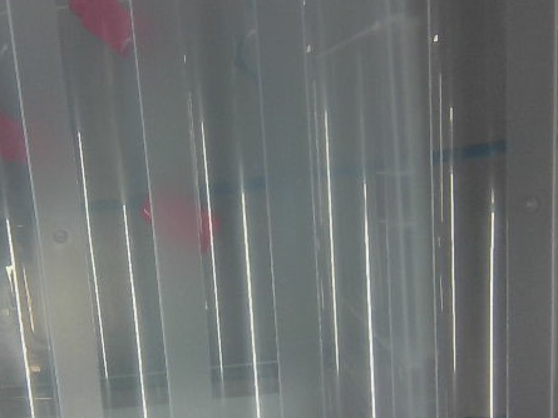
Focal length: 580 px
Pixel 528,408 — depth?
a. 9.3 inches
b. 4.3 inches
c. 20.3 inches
c. 20.3 inches
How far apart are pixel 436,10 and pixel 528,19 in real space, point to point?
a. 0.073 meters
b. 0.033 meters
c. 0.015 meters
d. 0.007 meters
a. 0.073 meters
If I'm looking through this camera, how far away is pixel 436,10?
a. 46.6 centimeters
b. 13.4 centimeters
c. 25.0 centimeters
a. 46.6 centimeters
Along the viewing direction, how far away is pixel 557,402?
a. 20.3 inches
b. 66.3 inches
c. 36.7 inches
a. 20.3 inches
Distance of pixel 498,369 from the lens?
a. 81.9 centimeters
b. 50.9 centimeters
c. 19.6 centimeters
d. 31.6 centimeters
b. 50.9 centimeters
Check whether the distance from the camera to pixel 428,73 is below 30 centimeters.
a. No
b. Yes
a. No
